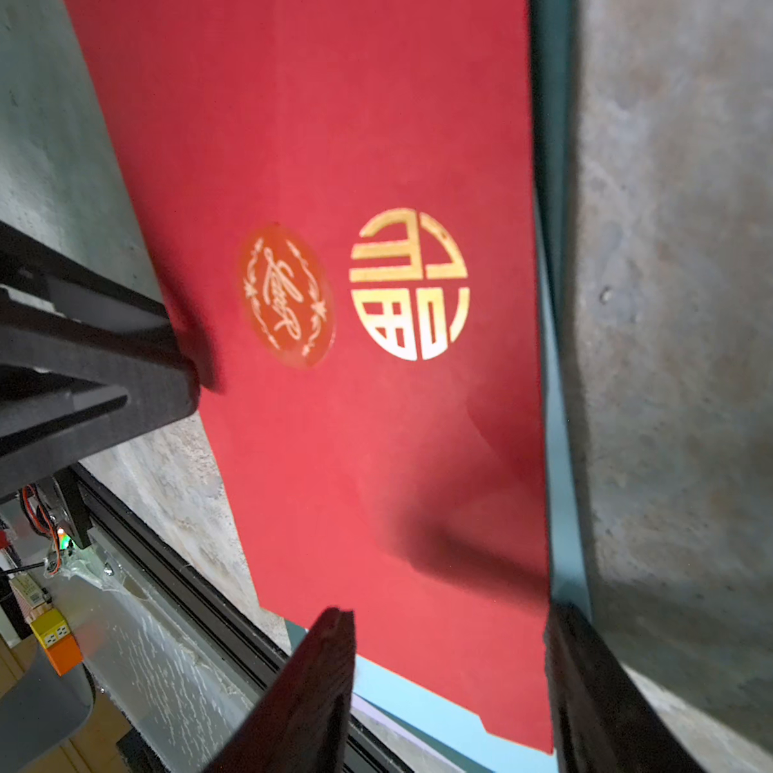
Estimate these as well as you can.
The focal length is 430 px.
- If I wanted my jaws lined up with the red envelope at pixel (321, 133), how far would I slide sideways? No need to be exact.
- left: 1 inch
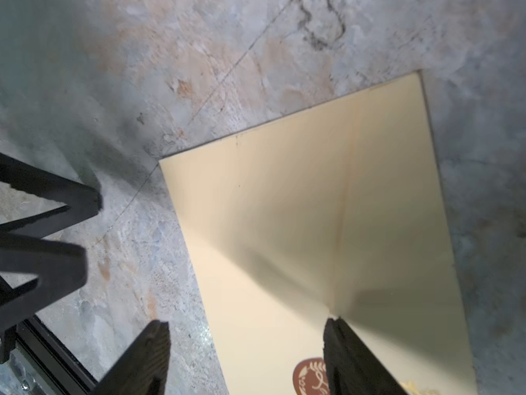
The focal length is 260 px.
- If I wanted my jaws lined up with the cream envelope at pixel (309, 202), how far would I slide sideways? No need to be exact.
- right: 1 inch
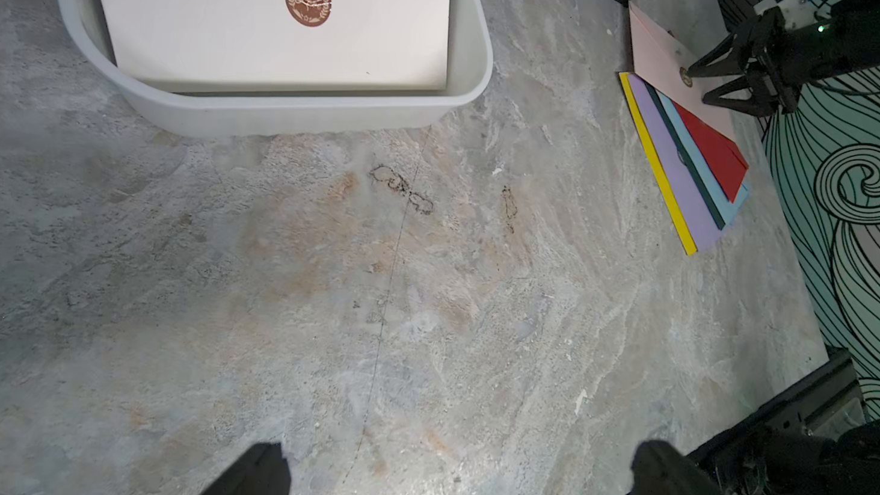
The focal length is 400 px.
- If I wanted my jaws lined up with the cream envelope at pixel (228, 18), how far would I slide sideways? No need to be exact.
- left: 5 inches
